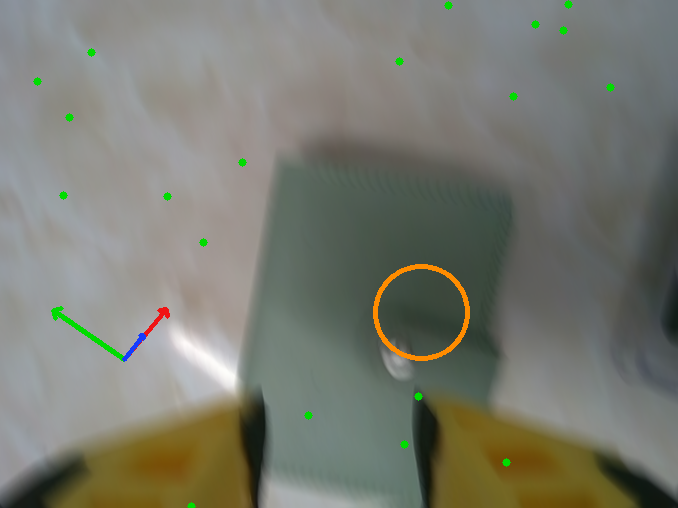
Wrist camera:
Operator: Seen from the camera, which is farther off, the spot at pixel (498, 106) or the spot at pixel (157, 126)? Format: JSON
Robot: {"answer": "spot at pixel (157, 126)"}
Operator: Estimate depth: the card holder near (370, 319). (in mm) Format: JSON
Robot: {"answer_mm": 128}
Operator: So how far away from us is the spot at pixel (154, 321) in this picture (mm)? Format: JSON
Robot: {"answer_mm": 163}
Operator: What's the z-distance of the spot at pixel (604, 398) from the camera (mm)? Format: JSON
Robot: {"answer_mm": 131}
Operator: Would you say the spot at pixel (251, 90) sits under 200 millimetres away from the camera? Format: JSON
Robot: {"answer": true}
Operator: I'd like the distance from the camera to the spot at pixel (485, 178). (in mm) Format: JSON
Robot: {"answer_mm": 134}
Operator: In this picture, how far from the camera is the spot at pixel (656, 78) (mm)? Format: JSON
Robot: {"answer_mm": 121}
